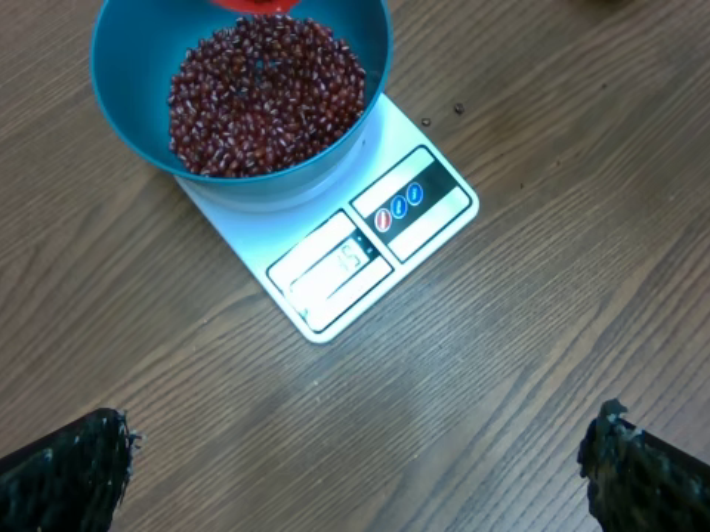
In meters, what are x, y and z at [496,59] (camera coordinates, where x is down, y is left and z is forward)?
(-0.163, -0.112, 0.377)

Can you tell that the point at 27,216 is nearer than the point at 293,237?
No

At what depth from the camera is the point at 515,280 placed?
13.24 inches

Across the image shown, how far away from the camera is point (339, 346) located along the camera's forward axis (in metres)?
0.330

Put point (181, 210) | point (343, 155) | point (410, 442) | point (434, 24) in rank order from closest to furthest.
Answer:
point (343, 155)
point (410, 442)
point (181, 210)
point (434, 24)

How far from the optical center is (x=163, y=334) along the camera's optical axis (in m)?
0.337

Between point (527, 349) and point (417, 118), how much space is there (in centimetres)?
18.8

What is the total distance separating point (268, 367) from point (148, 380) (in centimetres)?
8.3

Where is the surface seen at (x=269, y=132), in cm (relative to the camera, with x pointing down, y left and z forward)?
(-8.5, 5.4, 30.5)

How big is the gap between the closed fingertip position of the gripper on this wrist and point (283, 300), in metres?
0.230

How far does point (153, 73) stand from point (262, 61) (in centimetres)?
7.1

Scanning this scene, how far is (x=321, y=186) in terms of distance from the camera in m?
0.316

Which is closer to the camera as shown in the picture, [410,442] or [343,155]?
[343,155]

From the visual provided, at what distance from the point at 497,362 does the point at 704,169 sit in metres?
0.216

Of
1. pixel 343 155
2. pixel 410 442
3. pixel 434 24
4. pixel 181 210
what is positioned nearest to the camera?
pixel 343 155

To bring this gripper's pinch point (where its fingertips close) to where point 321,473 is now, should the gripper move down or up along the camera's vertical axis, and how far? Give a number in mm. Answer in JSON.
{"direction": "down", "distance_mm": 101}

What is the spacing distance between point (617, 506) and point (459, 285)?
254 mm

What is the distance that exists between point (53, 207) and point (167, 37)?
6.12 inches

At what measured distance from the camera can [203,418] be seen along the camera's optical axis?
323 mm

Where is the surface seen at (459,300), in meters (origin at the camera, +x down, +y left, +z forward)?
(0.024, -0.073, 0.334)

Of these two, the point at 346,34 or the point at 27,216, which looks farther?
the point at 27,216

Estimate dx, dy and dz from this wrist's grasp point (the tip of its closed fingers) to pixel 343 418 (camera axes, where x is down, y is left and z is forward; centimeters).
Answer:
(6.8, 0.8, 22.4)

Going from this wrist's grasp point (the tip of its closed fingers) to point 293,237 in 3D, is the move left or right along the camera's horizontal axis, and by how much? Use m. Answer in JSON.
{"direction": "left", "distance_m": 0.042}

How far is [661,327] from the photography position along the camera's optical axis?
0.325m

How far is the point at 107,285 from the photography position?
0.347 meters

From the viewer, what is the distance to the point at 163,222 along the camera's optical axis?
14.04 inches

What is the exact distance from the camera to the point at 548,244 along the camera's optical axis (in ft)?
1.120
